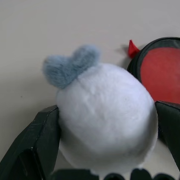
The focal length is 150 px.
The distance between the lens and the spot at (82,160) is 86 millimetres.
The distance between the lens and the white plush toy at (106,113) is 78 millimetres.
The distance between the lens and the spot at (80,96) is 82 millimetres.
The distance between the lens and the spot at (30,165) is 61 millimetres.
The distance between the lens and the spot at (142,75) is 174 millimetres.
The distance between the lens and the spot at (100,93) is 81 millimetres.
